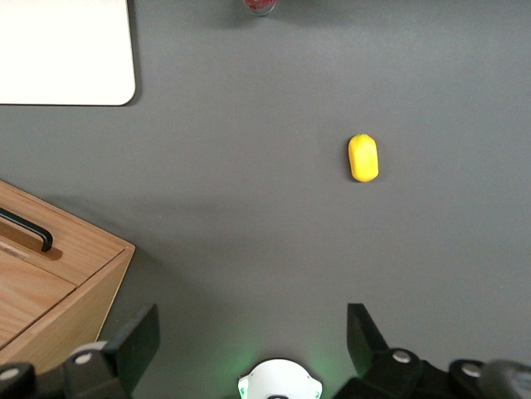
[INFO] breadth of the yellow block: 44mm
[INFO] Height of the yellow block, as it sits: 44mm
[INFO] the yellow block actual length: 80mm
